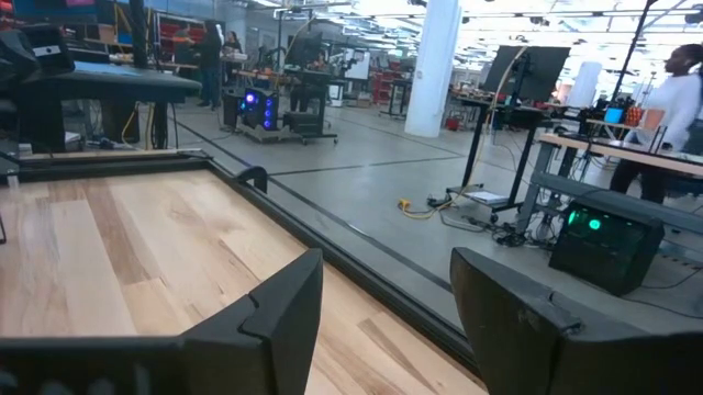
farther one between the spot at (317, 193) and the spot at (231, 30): The spot at (231, 30).
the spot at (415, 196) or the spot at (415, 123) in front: The spot at (415, 196).
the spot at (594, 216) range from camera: 2.46 meters.
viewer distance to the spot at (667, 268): 2.86 meters.
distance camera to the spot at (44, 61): 0.48 meters.
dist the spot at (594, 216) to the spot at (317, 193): 2.27 meters.
